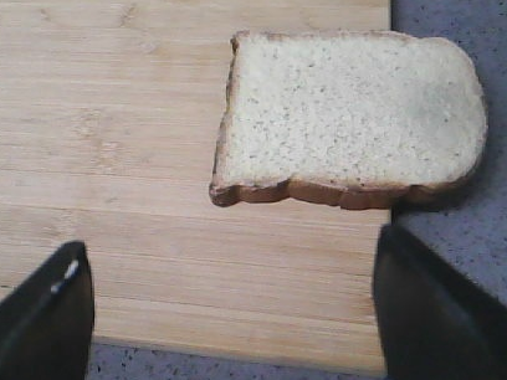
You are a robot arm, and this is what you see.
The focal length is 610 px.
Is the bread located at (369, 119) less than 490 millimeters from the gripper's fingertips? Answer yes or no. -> yes
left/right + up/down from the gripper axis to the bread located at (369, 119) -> right: 71 millimeters, down: 47 millimeters
